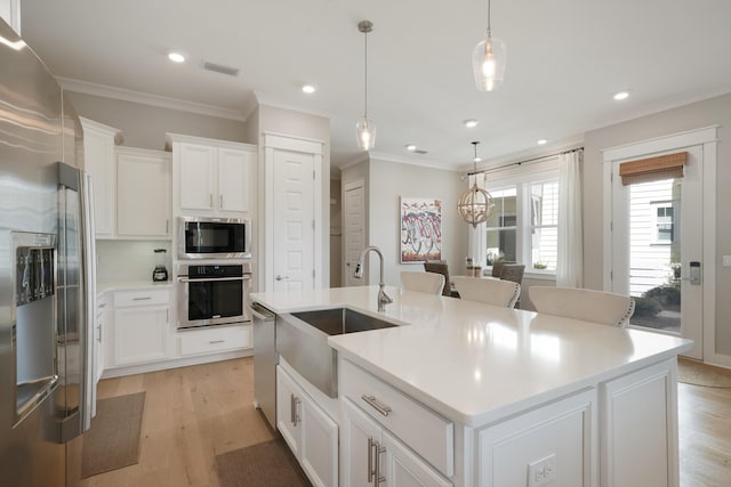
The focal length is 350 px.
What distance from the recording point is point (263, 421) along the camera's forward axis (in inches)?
96.7

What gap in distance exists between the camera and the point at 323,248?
4.21m

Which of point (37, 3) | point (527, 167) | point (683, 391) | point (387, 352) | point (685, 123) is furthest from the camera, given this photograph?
point (527, 167)

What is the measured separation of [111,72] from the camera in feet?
10.7

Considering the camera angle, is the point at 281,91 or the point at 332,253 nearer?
the point at 281,91

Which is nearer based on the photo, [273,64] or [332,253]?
[273,64]

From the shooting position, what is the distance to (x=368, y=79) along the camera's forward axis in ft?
11.1

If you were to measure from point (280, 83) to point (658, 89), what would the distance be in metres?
3.89

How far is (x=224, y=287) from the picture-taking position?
361cm

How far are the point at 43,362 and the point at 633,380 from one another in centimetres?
183

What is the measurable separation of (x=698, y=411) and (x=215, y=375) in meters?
3.98

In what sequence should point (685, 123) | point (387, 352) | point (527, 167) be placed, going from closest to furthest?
point (387, 352) < point (685, 123) < point (527, 167)

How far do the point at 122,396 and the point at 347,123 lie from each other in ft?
12.4

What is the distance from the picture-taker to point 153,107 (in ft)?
12.7

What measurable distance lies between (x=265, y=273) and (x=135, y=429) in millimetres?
1804

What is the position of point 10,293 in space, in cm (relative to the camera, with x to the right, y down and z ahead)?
(-80, 11, 78)

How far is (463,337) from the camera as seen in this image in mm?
1391

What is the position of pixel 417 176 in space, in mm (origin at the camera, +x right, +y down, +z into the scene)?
(988, -1281, 6598)

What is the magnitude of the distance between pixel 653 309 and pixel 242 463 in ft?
15.5

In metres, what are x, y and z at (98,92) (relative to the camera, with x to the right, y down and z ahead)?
(-2.76, -1.56, 3.59)

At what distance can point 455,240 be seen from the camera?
695 cm

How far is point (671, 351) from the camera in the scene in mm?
1217

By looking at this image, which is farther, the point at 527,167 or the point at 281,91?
the point at 527,167
